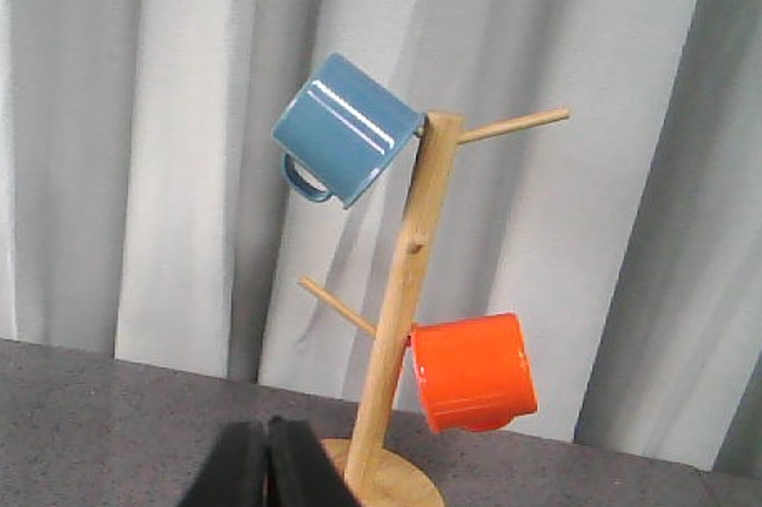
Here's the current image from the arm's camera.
Input: What's the cup @ 343,127's width, in centimeters? Round it.
Output: 7 centimeters.
Input: If I'm looking through this camera, how far away is the cup @ 343,127, in centimeters? Round it.
Output: 47 centimeters.
